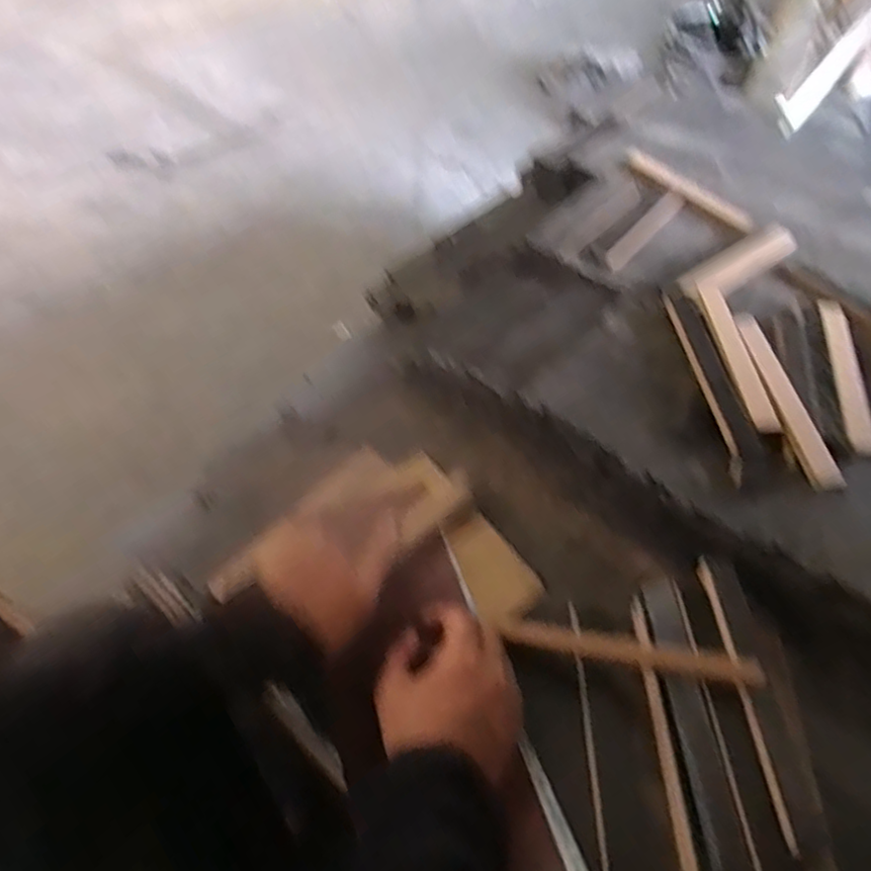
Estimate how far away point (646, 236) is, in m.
0.697
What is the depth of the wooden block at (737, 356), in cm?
57.3
